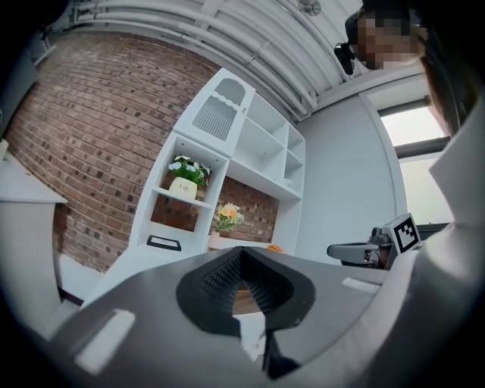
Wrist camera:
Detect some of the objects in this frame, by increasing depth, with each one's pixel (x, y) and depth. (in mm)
- potted white flower plant: [189, 174]; 494 mm
- white cabinet: [214, 118]; 522 mm
- white cabinet: [195, 242]; 531 mm
- flower bouquet in vase: [227, 217]; 553 mm
- white cabinet: [268, 157]; 969 mm

